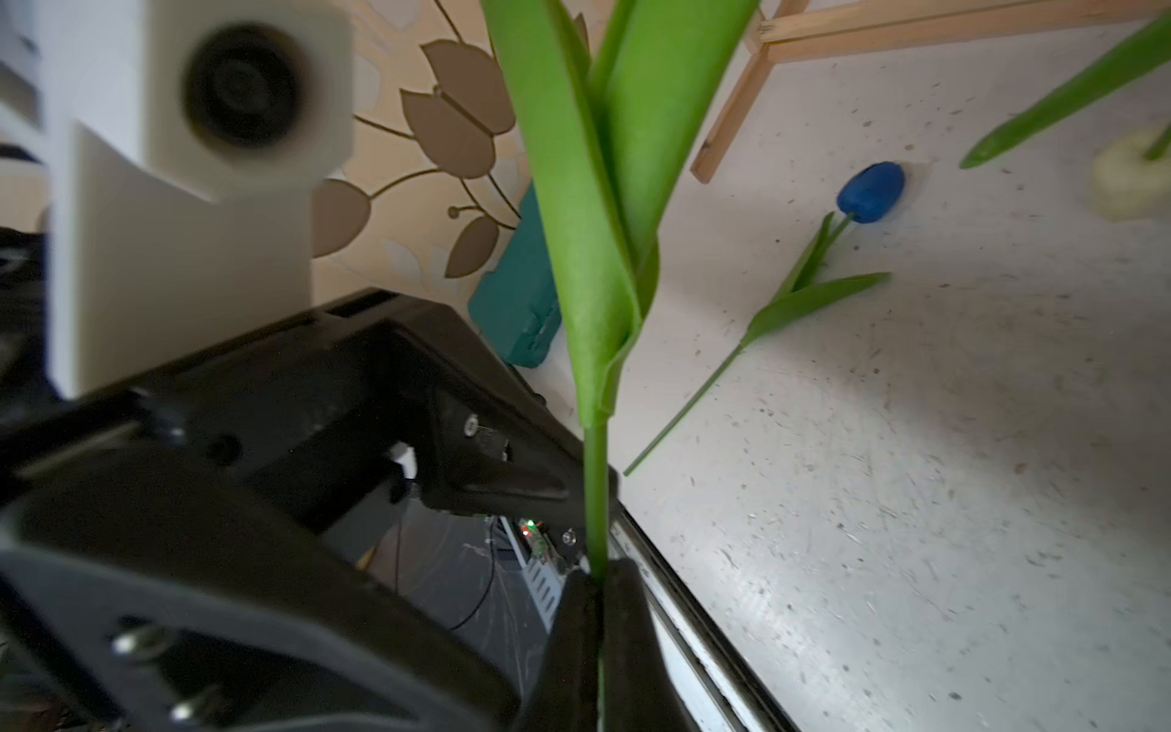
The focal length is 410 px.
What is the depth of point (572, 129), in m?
0.07
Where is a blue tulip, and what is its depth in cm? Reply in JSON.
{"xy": [871, 191], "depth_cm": 29.2}
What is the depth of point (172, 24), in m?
0.05
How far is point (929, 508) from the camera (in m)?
0.24
